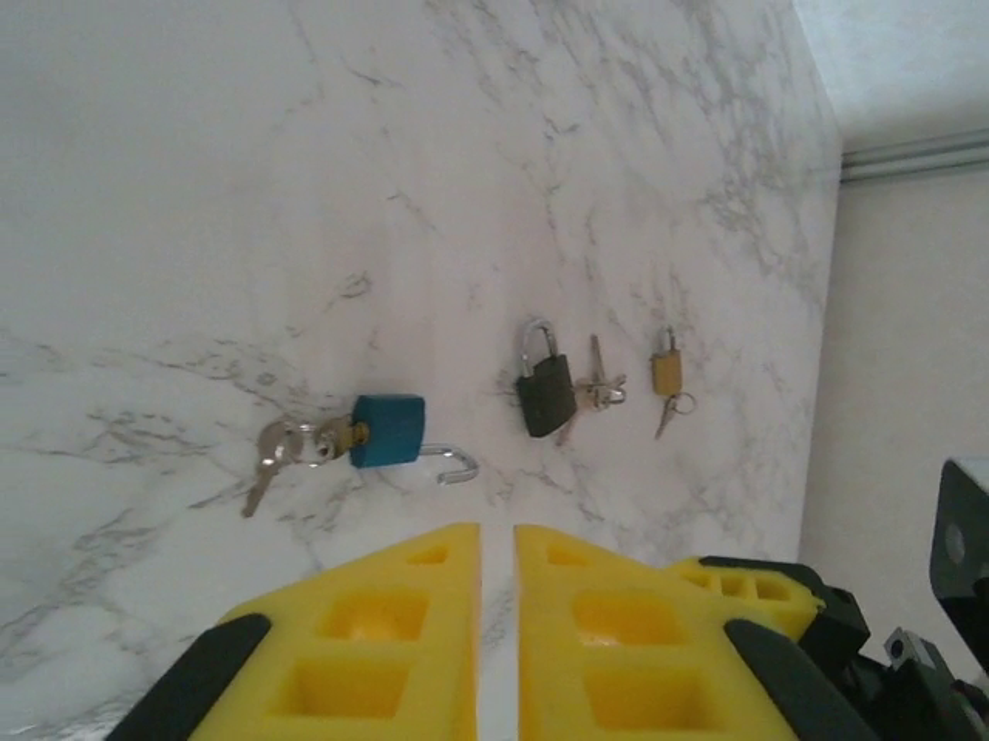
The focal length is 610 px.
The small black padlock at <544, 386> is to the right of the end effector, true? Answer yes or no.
yes

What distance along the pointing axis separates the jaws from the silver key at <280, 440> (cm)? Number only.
8.1

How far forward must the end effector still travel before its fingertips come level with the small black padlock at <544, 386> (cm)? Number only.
16.2

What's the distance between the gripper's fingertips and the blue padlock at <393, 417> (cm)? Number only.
11.6

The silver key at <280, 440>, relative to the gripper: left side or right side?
left

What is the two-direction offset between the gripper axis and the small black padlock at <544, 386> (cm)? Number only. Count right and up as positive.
(1.9, -6.7)

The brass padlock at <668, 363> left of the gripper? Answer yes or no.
no

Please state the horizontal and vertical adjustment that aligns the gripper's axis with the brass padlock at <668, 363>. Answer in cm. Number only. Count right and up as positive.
(10.3, -10.9)

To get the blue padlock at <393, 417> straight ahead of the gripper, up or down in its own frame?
down

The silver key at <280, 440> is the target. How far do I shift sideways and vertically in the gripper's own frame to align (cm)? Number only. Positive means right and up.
(-6.8, -3.8)

